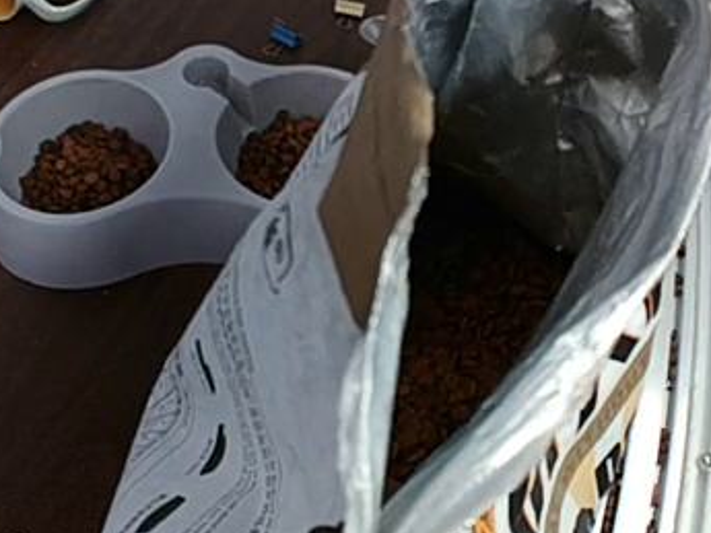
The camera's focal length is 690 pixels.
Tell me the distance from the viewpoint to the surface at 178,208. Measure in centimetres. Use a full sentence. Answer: The range from the camera to the surface at 178,208 is 40.4 cm.
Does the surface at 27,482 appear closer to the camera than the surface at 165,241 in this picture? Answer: Yes.
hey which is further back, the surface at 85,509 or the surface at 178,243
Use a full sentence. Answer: Measured from the camera, the farther of the surface at 85,509 and the surface at 178,243 is the surface at 178,243.
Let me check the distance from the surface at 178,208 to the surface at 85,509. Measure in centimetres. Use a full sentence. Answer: Between the surface at 178,208 and the surface at 85,509, the distance is 18.3 cm.
